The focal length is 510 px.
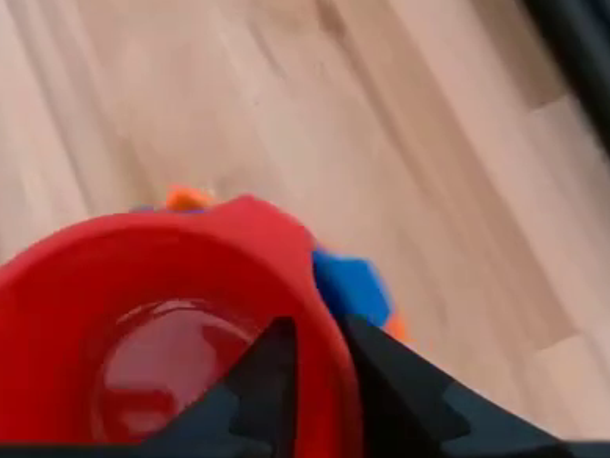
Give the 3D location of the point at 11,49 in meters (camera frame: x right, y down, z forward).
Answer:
(-0.119, -0.073, 0.200)

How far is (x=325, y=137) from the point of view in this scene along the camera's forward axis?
0.193m

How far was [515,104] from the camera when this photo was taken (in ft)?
0.634

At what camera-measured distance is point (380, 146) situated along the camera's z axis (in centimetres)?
19.2

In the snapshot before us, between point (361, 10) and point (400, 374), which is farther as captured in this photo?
point (361, 10)

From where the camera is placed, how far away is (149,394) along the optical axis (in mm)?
125

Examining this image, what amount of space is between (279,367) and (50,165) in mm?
156

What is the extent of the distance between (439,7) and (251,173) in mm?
96

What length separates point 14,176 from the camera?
0.192 metres

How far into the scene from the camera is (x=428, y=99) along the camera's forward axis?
0.194m

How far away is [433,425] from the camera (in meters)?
0.062

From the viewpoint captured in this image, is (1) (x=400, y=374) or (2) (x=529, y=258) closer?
(1) (x=400, y=374)

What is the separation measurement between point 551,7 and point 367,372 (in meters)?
0.168

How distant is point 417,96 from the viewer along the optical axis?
0.638 ft

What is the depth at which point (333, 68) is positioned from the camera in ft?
0.645

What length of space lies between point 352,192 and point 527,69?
80mm

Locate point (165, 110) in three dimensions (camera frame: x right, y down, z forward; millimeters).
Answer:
(-54, -46, 195)

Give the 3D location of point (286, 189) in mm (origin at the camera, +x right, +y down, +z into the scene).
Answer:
(-7, -15, 190)

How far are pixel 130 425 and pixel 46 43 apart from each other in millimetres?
158

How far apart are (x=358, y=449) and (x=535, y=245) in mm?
125

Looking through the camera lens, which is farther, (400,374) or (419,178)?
(419,178)
